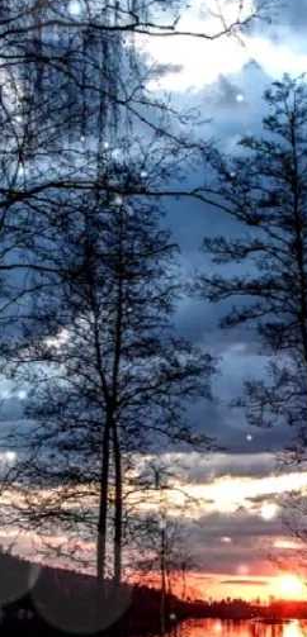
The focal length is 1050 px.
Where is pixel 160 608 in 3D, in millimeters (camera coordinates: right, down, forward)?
(88, 3770, 13896)

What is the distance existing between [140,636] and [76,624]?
4594mm

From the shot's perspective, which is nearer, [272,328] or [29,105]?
[29,105]

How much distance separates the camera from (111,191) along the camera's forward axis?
6.71 meters

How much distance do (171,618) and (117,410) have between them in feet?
19.4

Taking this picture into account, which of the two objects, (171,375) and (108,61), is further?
(171,375)

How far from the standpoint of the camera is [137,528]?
18537 millimetres

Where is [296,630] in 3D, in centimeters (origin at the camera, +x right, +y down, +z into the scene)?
(209, 457, 1573)

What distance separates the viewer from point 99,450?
62.5 feet

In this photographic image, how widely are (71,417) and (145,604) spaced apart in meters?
3.50

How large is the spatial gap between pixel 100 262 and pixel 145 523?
1228 cm

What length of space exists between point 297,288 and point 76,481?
5.26m

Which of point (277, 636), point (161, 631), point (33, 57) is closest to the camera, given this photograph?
point (33, 57)

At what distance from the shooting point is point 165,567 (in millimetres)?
16048

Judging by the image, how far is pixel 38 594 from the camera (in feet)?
89.1

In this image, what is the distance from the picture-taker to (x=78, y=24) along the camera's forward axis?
656 centimetres

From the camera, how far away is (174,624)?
1334cm

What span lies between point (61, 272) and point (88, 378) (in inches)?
488

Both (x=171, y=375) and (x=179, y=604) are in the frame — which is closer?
(x=179, y=604)

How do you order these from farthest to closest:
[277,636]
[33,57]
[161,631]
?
[277,636] → [161,631] → [33,57]

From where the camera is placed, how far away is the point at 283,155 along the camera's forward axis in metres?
18.9

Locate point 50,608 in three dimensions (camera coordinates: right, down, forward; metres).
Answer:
(-1.97, 5.53, 20.33)

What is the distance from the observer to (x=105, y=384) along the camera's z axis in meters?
18.9
